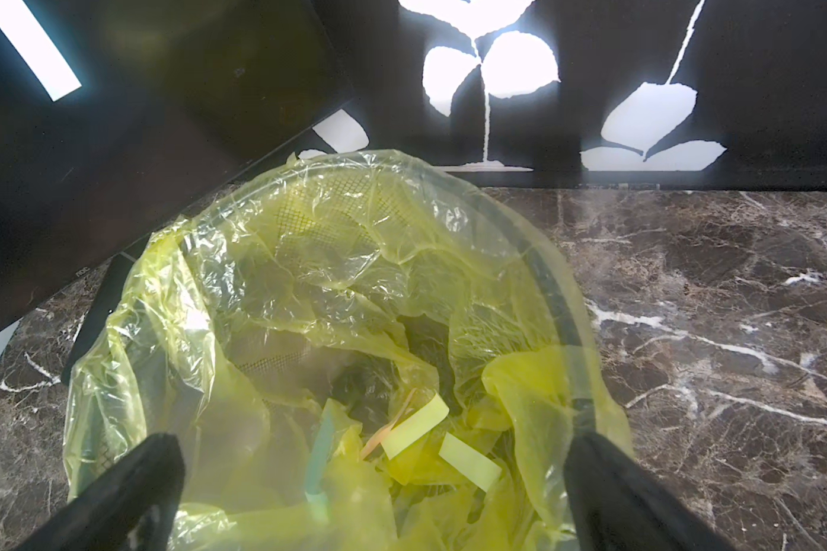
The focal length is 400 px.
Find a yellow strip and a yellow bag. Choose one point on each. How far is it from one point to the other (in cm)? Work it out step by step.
Yellow strip: pixel (423, 420), depth: about 35.8 cm
Yellow bag: pixel (356, 290), depth: about 33.2 cm
Offset across the image: about 12.8 cm
Depth offset = 35.8 - 33.2 = 2.6 cm
Straight-line distance = sqrt(offset across the image^2 + depth offset^2) = sqrt(12.8^2 + 2.6^2) = 13.1 cm
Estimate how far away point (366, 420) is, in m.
0.401
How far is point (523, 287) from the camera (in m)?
0.184
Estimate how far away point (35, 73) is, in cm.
25.4
